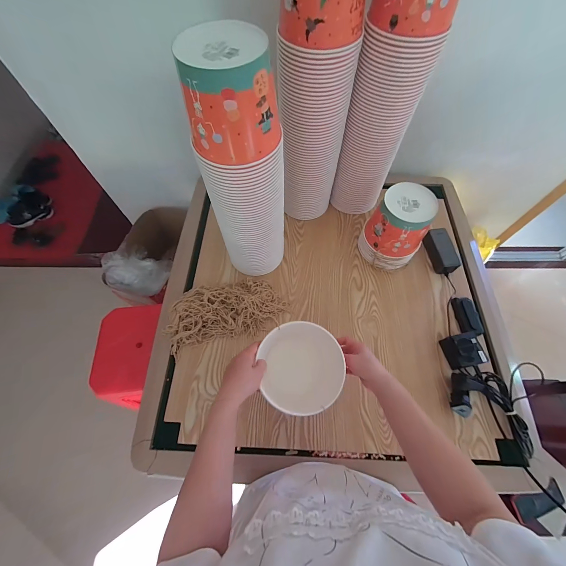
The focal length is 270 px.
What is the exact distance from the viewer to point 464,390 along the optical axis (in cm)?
60.6

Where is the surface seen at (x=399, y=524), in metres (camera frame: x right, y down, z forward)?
(0.115, 0.239, 0.263)

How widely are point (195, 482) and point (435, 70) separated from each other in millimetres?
1791

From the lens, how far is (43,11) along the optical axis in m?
0.722

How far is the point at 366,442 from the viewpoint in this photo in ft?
1.968

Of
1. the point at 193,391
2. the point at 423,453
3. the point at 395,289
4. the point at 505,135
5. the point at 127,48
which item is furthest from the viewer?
the point at 505,135

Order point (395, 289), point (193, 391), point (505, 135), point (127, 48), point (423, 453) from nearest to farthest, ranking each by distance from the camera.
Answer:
point (423, 453) < point (193, 391) < point (395, 289) < point (127, 48) < point (505, 135)

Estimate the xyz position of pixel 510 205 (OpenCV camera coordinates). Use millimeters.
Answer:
(1124, -382, 1308)

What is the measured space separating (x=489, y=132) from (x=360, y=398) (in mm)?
1418

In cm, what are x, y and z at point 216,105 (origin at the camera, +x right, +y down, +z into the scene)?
(-9.1, -24.4, 36.5)

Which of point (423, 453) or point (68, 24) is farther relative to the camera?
point (68, 24)

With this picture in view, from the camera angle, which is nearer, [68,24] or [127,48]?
[68,24]

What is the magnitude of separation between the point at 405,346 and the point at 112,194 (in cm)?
123.1

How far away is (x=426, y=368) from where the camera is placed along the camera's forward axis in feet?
2.173

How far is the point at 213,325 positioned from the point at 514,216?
1531mm

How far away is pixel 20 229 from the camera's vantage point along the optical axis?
1.748 m

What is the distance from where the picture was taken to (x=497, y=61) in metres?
1.090

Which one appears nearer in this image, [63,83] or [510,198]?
[63,83]

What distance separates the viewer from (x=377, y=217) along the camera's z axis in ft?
2.289

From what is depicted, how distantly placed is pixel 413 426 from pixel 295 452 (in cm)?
30.0

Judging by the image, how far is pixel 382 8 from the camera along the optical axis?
474 mm

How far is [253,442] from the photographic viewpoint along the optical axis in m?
0.606

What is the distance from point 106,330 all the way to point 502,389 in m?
1.150
